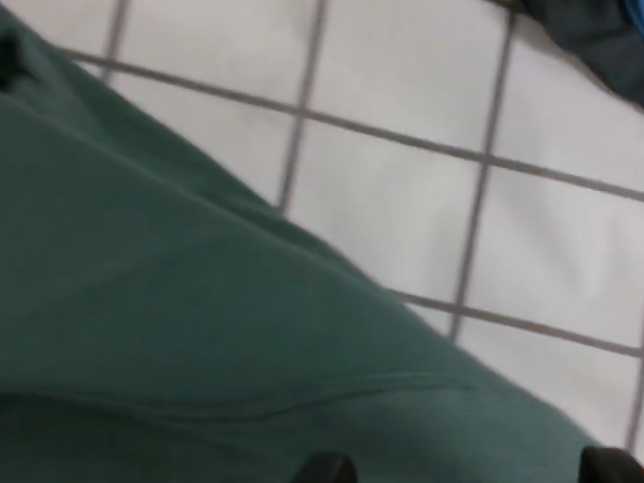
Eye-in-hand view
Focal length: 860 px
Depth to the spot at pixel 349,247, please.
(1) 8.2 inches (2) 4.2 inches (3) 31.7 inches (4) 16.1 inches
1
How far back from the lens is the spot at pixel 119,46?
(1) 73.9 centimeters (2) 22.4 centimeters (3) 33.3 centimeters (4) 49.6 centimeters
2
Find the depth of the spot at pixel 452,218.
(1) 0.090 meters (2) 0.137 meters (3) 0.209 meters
3
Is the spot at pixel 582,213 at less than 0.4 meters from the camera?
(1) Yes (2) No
1
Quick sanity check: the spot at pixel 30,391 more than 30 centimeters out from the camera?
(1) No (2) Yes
1
